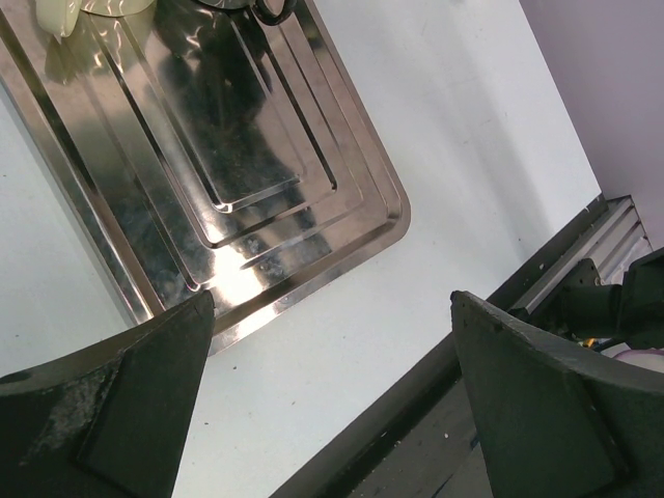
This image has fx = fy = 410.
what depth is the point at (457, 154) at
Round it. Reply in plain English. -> Along the camera's viewing axis, the point at (457, 154) is 46 centimetres out.
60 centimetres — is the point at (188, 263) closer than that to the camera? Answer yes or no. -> yes
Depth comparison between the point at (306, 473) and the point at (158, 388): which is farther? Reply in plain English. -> Of the pair the point at (306, 473) and the point at (158, 388), the one farther out is the point at (306, 473).
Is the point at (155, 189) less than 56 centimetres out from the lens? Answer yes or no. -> yes
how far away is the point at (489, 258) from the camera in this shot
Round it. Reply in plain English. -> In camera coordinates, the point at (489, 258) has a depth of 46 centimetres.
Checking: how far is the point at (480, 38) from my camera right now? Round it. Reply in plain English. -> From the viewpoint of this photo, the point at (480, 38) is 54 centimetres away.
